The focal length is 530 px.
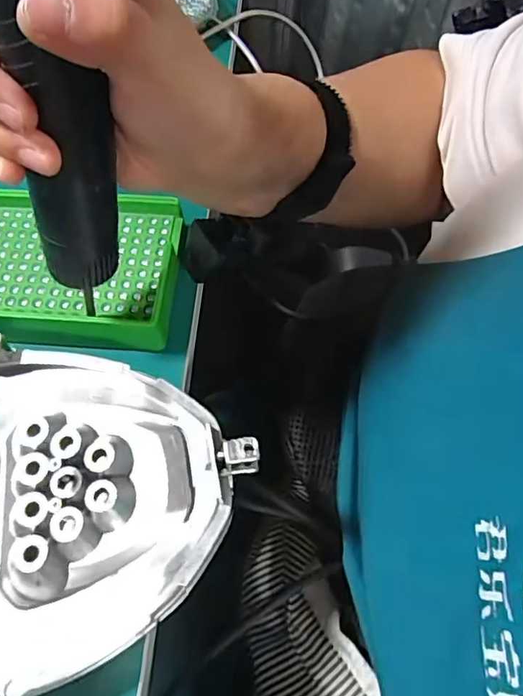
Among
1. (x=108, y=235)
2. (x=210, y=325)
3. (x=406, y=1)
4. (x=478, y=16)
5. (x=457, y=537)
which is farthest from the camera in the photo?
(x=406, y=1)

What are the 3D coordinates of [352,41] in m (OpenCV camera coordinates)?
(0.166, -0.570, 0.909)

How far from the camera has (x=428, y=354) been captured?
0.267 meters

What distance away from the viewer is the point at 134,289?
0.293m

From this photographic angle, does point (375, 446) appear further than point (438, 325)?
Yes

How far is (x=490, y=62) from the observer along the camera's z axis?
26.6 centimetres

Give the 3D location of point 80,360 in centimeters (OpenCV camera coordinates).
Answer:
(-9.1, 0.4, 26.0)

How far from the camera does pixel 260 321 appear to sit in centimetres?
46.5

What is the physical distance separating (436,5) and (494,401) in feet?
2.856

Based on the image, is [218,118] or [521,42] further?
[521,42]

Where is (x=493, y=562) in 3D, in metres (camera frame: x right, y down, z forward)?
(0.089, 0.080, 0.229)

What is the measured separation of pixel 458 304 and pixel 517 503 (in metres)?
0.085

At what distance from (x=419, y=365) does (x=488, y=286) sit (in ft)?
0.176

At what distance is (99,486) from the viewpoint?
0.733 feet

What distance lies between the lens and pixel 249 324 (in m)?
0.465

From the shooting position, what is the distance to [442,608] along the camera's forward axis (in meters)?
0.250

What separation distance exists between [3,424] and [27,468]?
0.039 meters

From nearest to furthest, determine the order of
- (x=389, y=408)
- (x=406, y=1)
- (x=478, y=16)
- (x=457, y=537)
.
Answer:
(x=457, y=537) → (x=389, y=408) → (x=478, y=16) → (x=406, y=1)

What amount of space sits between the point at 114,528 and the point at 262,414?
0.816ft

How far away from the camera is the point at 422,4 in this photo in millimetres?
833

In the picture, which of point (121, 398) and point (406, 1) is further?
point (406, 1)

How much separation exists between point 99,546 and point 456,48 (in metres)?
0.314

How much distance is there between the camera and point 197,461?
0.803 ft
